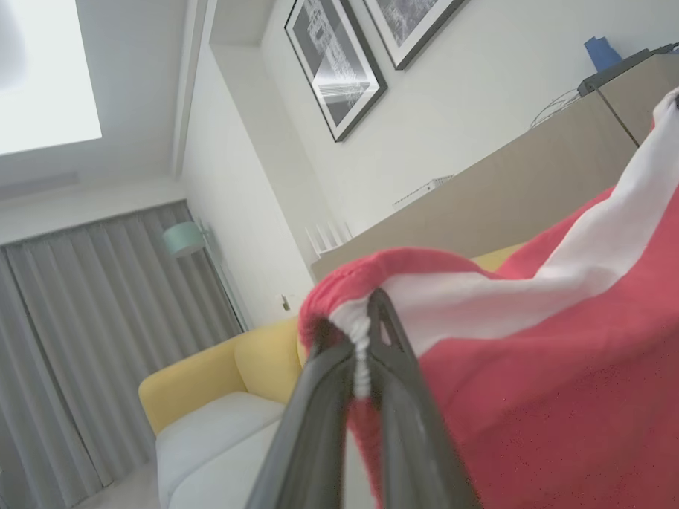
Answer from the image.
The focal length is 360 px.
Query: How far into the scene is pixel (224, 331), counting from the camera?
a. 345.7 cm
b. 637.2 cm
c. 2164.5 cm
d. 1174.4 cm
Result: a.
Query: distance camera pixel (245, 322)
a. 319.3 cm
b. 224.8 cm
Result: a.
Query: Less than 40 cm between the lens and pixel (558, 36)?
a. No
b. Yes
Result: a.
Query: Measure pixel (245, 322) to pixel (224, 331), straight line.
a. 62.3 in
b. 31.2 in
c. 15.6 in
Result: c.
